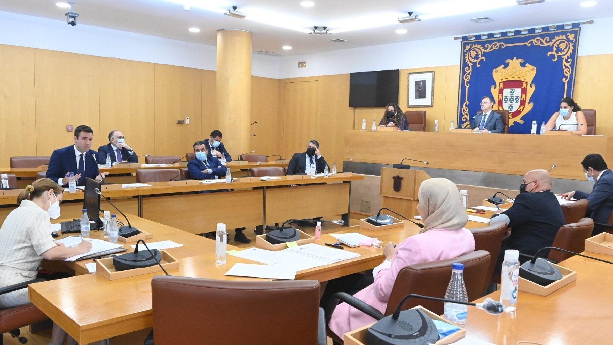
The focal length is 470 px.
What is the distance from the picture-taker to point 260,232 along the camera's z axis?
5.92 m

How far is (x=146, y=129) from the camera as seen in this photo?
9.62 metres

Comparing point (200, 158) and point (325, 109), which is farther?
point (325, 109)

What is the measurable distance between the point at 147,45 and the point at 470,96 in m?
6.38

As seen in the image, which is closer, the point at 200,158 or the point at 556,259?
the point at 556,259

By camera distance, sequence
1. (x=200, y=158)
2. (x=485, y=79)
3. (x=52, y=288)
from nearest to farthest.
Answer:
(x=52, y=288) → (x=200, y=158) → (x=485, y=79)

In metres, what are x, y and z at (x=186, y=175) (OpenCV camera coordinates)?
(-1.62, 0.03, 6.34)

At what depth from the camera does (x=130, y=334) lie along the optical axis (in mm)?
2156

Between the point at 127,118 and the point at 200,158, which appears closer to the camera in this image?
the point at 200,158

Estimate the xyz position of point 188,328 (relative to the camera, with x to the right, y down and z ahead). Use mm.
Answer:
(-365, 483, 1449)

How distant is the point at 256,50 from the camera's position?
10805 millimetres

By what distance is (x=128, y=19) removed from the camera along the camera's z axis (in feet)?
26.4

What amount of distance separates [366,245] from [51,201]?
189 centimetres

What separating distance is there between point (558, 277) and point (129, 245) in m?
2.26

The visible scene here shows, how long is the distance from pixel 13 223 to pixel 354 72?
858cm

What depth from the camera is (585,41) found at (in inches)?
291

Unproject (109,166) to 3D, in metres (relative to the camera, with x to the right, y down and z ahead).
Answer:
(-2.65, -0.08, 6.31)

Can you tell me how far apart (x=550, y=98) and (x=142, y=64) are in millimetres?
7569

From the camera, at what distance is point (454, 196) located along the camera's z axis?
2195mm

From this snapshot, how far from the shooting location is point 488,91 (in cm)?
838

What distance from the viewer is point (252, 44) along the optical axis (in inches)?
392

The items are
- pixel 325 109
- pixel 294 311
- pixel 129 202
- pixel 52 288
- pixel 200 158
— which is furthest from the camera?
pixel 325 109

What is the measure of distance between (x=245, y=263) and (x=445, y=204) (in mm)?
1005
